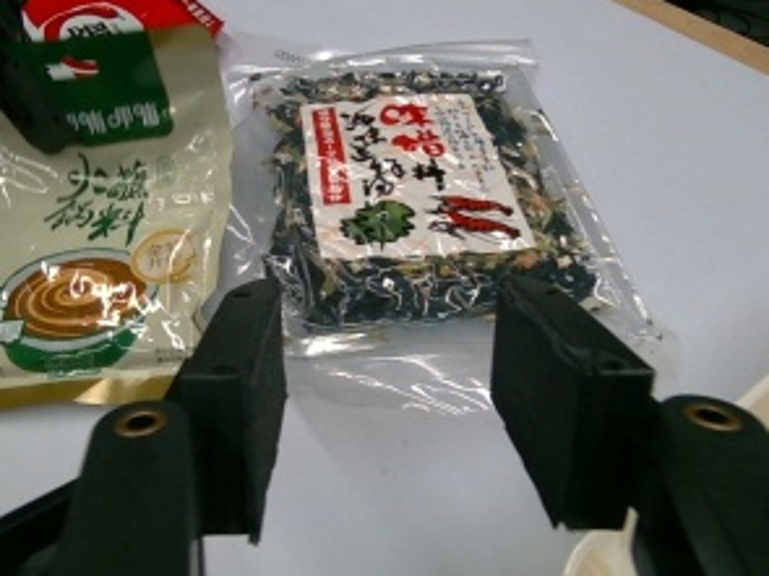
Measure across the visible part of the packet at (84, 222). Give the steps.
Physical size: about 16.2 cm
Edge pixels: (48, 399), (124, 34)
Size in the image = sqrt((124 - 48)^2 + (399 - 34)^2) = 373 px
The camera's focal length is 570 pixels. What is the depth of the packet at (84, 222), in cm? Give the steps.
Distance from the camera = focal length * physical size / size in the image = 570 * 16.2 / 373 = 24.8 cm
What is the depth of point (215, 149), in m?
0.285
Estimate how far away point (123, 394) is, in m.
0.220
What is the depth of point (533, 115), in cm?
31.8
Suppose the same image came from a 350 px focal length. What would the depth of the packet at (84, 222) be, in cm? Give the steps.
Distance from the camera = focal length * physical size / size in the image = 350 * 16.2 / 373 = 15.2 cm
